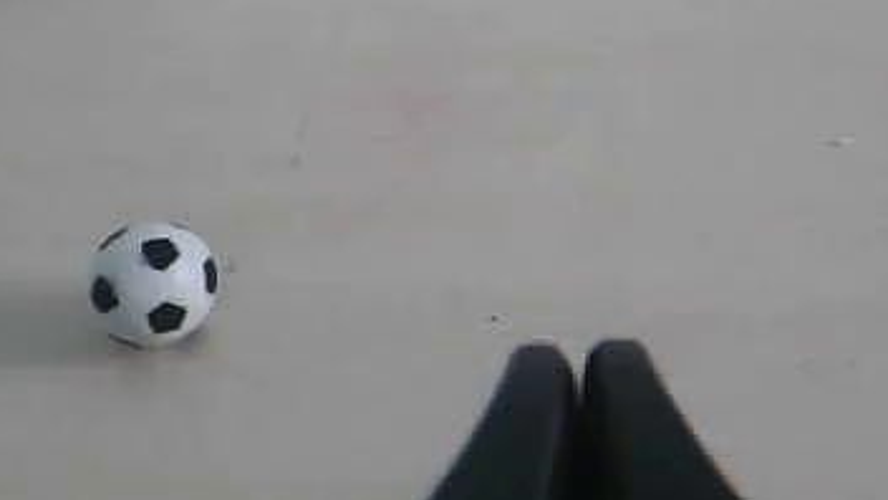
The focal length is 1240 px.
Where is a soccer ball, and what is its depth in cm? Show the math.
Position in the image: (152, 271)
Edges: (153, 223), (153, 347)
Size in pixels = 347 − 223 = 124 px
Real size ≈ 3.4 cm
Depth = focal length × real size ÷ size in pixels = 1240 × 3.4 ÷ 124 = 34.0 cm
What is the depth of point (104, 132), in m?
0.45
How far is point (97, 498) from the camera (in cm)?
32.3
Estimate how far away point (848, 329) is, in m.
0.36
